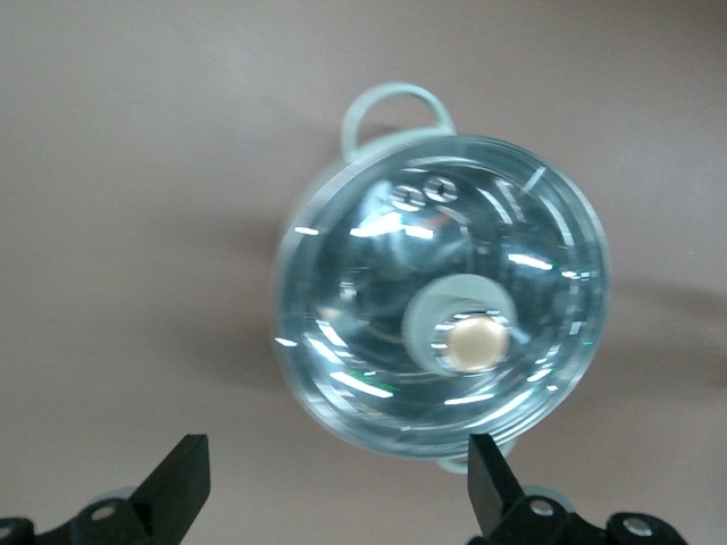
camera to the lid distance pls
In m, please. Number only.
0.290
how far sideways is the lid from the tool tip
In m, please. Number only. Count right as positive.
0.060
